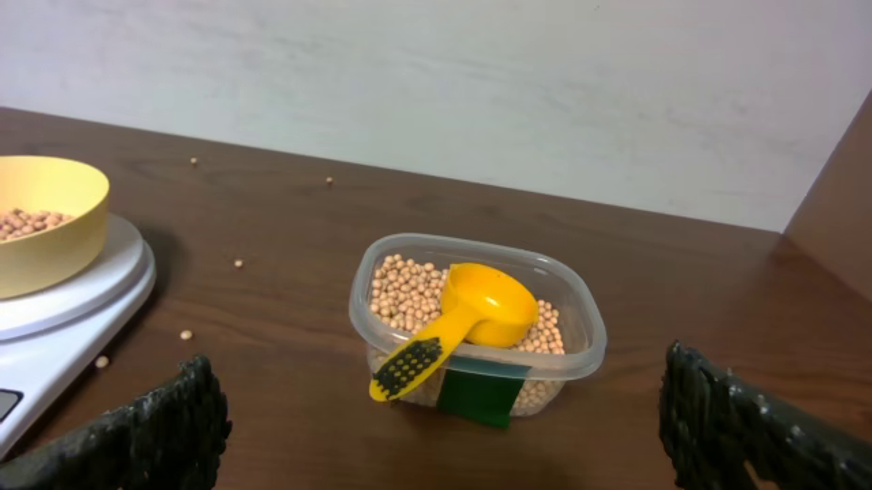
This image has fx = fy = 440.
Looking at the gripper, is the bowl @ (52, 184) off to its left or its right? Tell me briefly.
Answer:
The bowl @ (52, 184) lies to the gripper's left.
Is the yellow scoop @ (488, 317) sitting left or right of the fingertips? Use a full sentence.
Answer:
Relative to my fingers, the yellow scoop @ (488, 317) is on my right.
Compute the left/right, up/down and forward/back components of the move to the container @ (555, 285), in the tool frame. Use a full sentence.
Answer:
You'd move 9.0 cm to the right, 9.3 cm down and 21.3 cm forward.
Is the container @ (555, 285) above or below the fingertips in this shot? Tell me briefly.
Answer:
In the shot, the container @ (555, 285) is above the fingertips.
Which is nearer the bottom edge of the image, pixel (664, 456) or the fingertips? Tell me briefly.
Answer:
Pixel (664, 456) is nearer the bottom of the image than the fingertips.
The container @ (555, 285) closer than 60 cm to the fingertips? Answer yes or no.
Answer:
Yes.
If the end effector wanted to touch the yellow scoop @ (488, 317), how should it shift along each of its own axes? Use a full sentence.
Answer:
You'd move 3.3 cm to the right, 7.9 cm down and 14.9 cm forward.
